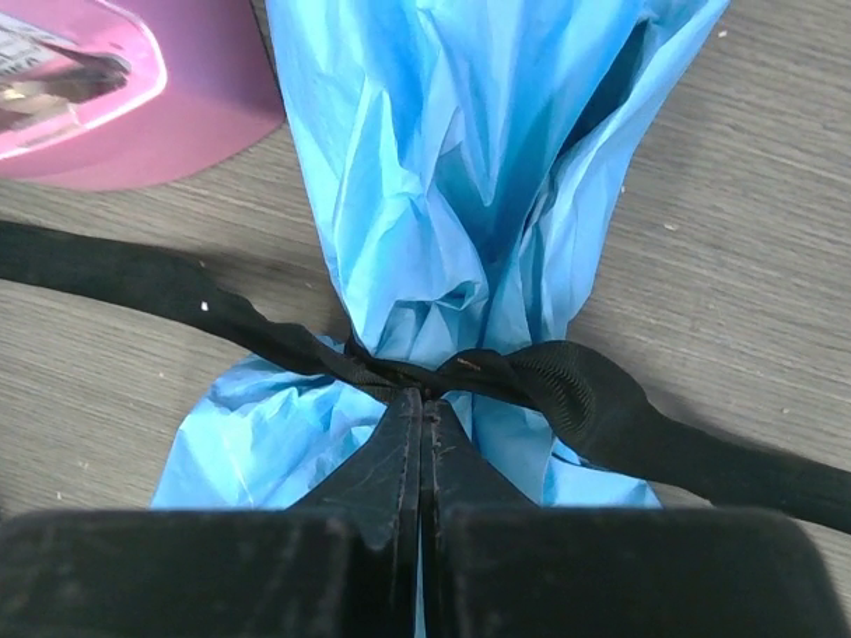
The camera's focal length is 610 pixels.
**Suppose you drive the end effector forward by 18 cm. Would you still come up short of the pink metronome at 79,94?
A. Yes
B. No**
B

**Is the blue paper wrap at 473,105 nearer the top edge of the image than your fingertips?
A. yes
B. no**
A

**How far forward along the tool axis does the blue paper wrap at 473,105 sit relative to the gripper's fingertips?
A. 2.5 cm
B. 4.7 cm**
B

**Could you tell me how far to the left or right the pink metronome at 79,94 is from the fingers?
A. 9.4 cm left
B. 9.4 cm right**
A

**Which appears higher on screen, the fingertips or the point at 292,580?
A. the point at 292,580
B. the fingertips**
B

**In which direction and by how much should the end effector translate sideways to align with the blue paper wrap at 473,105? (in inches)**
0.5 in right

